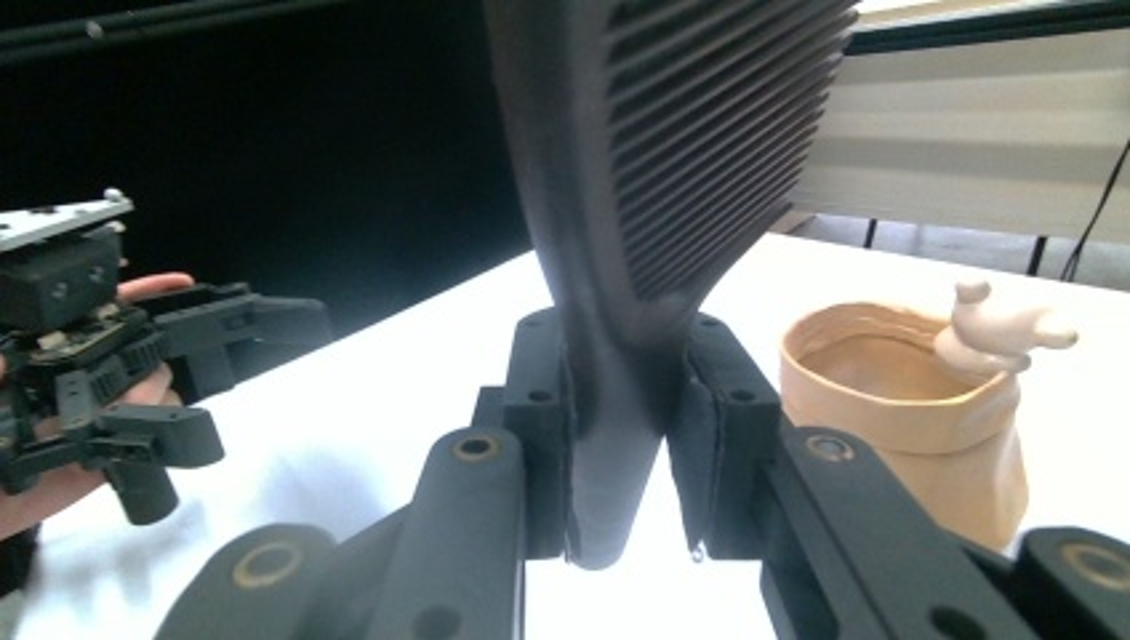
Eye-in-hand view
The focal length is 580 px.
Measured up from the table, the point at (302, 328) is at ninety-eight millimetres.
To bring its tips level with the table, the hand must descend one hundred forty-nine millimetres.
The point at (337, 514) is zero millimetres above the table.
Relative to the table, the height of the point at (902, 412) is seventy-six millimetres.
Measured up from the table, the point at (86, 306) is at one hundred forty-four millimetres.
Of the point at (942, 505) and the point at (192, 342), the point at (942, 505) is lower.
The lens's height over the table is two hundred eight millimetres.
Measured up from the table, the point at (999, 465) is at forty-six millimetres.
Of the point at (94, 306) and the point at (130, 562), the point at (94, 306) is higher.
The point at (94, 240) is one hundred sixty-eight millimetres above the table.
